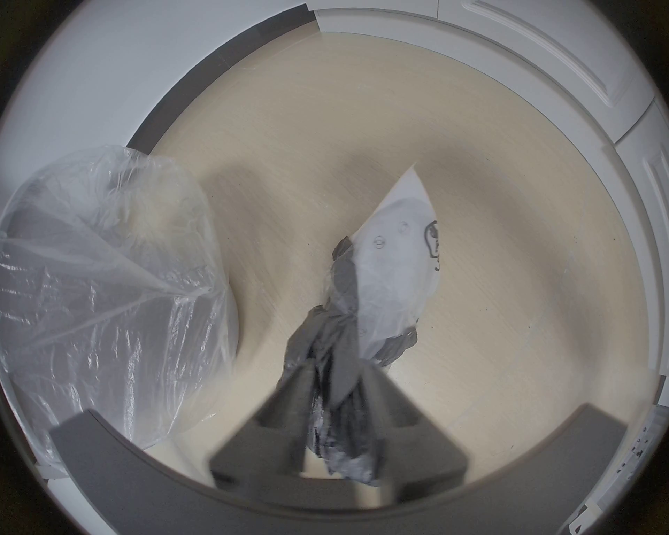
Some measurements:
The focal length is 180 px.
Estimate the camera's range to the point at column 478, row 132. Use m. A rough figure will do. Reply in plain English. Approximately 0.17 metres.
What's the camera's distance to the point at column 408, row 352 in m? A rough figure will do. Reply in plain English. The point at column 408, row 352 sits about 0.16 metres away.
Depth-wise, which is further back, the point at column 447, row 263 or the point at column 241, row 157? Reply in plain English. It would be the point at column 241, row 157.
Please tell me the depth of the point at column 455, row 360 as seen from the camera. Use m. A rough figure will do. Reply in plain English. Maybe 0.15 metres.
